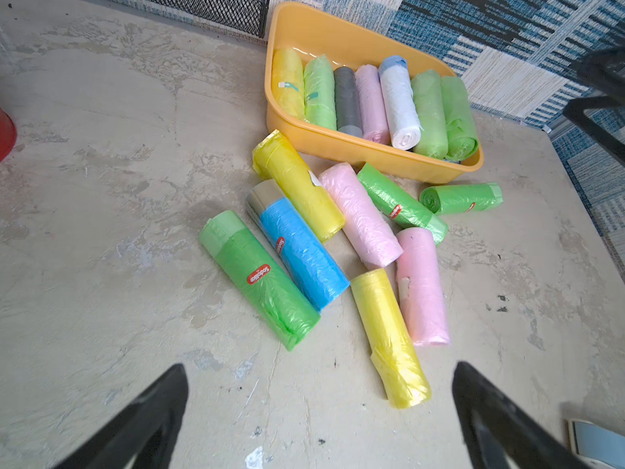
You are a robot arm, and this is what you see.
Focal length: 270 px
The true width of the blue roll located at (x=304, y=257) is 4.4 centimetres.
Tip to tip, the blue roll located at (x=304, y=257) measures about 14.4 centimetres.
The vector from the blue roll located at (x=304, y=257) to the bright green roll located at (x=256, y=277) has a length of 5.3 centimetres.
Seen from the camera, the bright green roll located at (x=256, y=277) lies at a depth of 26.5 centimetres.
